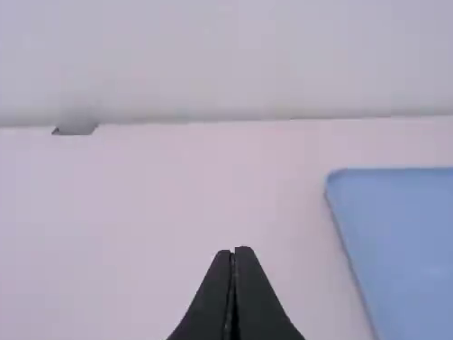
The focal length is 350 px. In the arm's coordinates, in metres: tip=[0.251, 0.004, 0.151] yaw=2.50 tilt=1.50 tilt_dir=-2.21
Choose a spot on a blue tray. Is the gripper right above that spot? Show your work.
Blue tray: pixel (431, 234)
Where the gripper would land: below the picture
Gap right in the picture ≈ 0.196 m
Gap up in the picture ≈ 0.196 m
Picture right, in the arm's axes = (cos(yaw), sin(yaw)) = (cos(2.50), sin(2.50)) = (-0.801, 0.598)
Picture up, in the arm's axes = (-sin(yaw), cos(yaw)) = (-0.598, -0.801)
Move = gap right * picture right + gap up * picture up = 0.196 * (-0.801, 0.598) + 0.196 * (-0.598, -0.801) = (-0.274, -0.040) m
Target = tip + move = (0.251, 0.004) + (-0.274, -0.040) = (-0.023, -0.036) m
Distance to move = sqrt((-0.274)^2 + (-0.040)^2) = 0.277 m
Lined up (within 0.02 m)? 0.277 >= 0.02, so no
